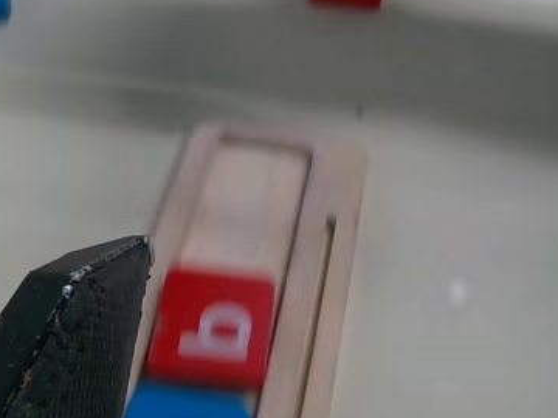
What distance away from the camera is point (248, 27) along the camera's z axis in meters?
0.244

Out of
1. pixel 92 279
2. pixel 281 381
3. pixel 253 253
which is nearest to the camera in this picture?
pixel 92 279

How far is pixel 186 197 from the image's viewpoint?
0.199 m

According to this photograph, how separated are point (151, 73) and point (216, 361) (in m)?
0.118

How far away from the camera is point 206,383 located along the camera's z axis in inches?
6.34

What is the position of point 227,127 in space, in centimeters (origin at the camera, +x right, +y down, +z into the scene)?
(-1.8, -2.8, 21.4)

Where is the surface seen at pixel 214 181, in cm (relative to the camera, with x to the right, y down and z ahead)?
(-2.1, -0.9, 20.3)

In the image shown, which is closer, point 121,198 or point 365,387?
point 365,387

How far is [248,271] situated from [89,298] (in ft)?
0.357

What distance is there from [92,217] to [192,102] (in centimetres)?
5.6

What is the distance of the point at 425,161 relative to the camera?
0.205 metres

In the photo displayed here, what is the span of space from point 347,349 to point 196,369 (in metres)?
0.043

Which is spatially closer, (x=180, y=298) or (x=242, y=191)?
(x=180, y=298)

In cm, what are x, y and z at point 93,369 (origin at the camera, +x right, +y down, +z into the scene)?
(-2.3, 2.0, 7.8)

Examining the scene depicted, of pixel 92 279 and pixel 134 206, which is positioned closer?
pixel 92 279

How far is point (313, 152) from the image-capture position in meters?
0.203

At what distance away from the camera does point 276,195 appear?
20.0 cm

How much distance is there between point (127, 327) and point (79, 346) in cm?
1.8

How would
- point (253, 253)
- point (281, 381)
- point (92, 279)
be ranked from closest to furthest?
1. point (92, 279)
2. point (281, 381)
3. point (253, 253)

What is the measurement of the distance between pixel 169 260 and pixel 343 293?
5.3 cm

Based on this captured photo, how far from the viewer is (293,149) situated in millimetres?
207

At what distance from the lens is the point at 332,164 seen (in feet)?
0.657

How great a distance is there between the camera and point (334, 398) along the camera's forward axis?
0.541 ft
